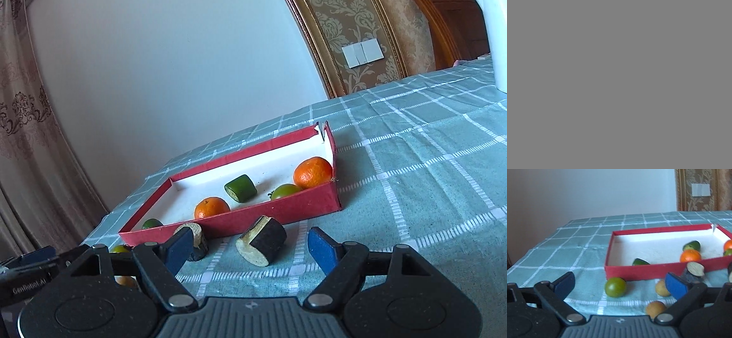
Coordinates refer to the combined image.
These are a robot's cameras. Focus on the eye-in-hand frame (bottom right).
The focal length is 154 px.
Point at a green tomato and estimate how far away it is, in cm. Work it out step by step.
Position in the image: (615, 287)
Edge pixels: (604, 287), (626, 287)
Span in the image = 626 - 604 = 22 px
Real span: about 3.4 cm
Distance = focal length * real span / span in the image = 154 * 3.4 / 22 = 23.8 cm
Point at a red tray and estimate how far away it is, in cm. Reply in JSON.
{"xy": [678, 268], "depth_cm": 24.9}
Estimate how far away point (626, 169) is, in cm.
89.0
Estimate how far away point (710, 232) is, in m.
0.416
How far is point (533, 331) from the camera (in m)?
0.046
